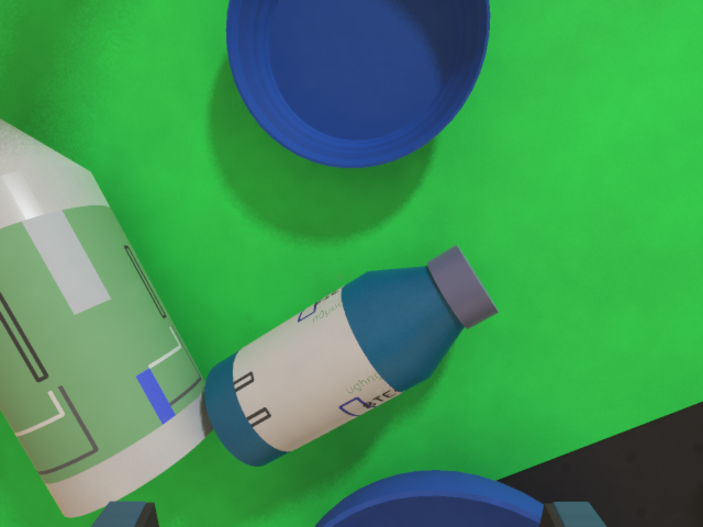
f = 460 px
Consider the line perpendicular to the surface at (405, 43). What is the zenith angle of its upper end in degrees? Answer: 0 deg.
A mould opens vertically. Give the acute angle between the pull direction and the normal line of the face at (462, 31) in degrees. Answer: 56 deg.
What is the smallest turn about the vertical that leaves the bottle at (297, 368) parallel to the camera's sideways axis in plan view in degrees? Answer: 33 deg.
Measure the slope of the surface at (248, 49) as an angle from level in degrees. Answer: 56 deg.
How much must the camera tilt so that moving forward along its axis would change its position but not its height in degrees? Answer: 76 deg.
